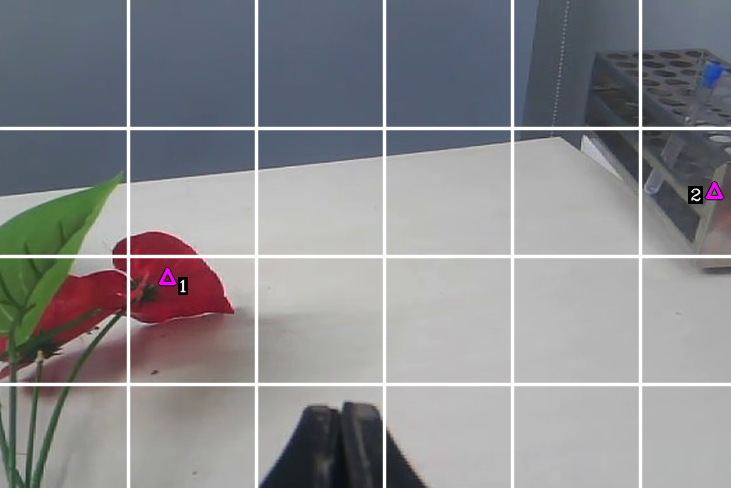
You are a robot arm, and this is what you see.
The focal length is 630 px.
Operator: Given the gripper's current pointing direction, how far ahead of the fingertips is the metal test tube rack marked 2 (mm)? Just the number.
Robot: 349
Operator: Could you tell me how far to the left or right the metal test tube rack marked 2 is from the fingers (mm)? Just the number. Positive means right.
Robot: 272
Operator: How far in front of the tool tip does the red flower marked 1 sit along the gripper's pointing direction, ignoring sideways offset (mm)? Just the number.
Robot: 278
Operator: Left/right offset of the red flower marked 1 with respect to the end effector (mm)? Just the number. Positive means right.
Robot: -109
